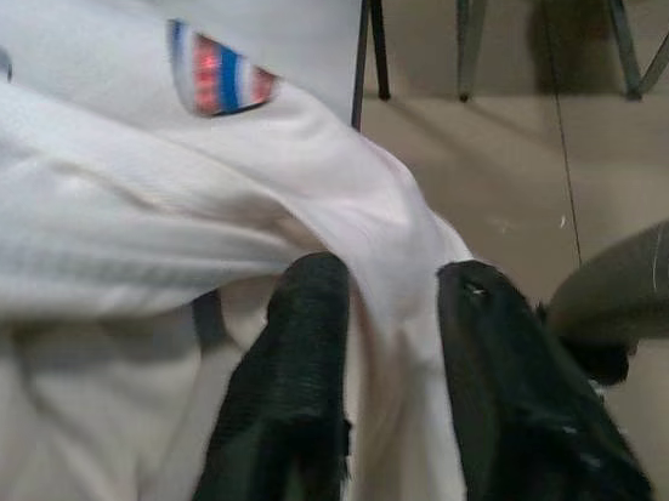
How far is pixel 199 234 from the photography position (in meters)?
0.104

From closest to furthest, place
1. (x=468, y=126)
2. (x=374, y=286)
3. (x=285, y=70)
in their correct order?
(x=374, y=286)
(x=285, y=70)
(x=468, y=126)

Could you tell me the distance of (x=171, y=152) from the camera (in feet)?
0.365

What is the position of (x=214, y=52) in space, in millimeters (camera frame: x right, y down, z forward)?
(-33, -55, 136)

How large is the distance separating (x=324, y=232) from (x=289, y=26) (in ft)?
0.479

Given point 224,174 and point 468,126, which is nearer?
point 224,174

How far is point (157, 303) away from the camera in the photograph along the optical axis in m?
0.103

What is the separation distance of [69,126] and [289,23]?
0.132 metres

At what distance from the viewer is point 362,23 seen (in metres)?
0.208

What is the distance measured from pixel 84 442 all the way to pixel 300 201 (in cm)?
7.8

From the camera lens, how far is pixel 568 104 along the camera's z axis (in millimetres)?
1016

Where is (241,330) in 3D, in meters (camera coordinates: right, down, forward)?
(-0.024, 0.020, 0.125)

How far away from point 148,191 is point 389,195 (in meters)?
0.055

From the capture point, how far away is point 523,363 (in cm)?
6.8

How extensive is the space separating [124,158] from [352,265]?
0.054 metres

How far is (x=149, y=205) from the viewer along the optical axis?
10.3 centimetres

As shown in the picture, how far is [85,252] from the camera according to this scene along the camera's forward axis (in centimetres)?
9.5

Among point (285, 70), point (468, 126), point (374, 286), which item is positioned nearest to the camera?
point (374, 286)

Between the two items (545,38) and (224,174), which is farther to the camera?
(545,38)

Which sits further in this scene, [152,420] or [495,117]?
[495,117]

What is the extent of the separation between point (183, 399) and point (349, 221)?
6.5 centimetres

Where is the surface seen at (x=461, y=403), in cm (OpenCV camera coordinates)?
(2.0, 2.4, 7.8)

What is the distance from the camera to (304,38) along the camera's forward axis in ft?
0.685
